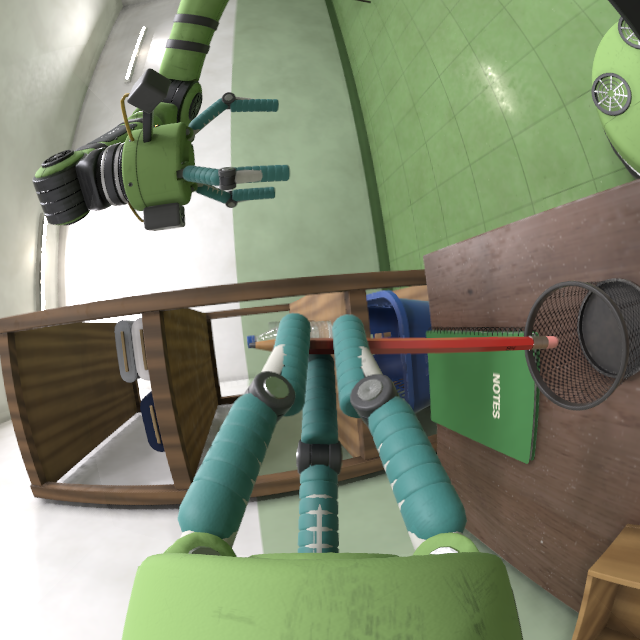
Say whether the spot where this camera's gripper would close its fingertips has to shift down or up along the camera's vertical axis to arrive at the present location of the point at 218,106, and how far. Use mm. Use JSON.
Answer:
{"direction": "up", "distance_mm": 220}

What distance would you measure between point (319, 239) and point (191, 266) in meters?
0.97

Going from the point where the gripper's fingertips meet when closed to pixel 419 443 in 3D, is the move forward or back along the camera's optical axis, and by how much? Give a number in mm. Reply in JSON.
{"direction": "back", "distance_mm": 60}

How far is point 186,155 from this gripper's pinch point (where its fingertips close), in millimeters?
222

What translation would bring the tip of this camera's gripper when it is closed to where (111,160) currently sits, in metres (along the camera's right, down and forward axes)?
(-0.185, -0.155, 0.071)

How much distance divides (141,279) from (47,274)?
80.4 centimetres

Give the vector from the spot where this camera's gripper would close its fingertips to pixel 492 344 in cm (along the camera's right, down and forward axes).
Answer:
(8.9, -0.2, 1.1)

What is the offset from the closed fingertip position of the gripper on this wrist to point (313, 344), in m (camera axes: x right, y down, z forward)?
(-0.003, -0.003, 0.007)

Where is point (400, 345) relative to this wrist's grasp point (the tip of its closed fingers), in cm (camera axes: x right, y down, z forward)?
(3.7, -0.2, 0.8)

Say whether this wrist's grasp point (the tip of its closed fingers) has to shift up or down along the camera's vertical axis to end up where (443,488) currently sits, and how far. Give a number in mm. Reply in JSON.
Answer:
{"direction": "down", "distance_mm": 23}

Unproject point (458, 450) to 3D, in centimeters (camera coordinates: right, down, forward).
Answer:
(21.3, 20.1, 40.7)

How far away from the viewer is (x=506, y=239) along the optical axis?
28.9cm

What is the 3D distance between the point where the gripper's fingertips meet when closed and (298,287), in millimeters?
478

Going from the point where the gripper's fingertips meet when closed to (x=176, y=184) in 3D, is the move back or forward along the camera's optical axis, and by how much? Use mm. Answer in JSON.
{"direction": "forward", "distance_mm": 94}

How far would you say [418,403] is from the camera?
2.525 feet

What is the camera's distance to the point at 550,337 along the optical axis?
0.472 feet

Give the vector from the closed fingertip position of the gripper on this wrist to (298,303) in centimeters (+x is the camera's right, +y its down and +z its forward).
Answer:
(-8.6, -8.0, 108.6)

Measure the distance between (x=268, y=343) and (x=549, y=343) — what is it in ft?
0.52

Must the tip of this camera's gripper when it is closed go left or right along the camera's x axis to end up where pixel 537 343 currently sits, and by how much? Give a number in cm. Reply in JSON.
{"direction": "right", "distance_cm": 12.2}

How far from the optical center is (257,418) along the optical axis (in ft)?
0.25
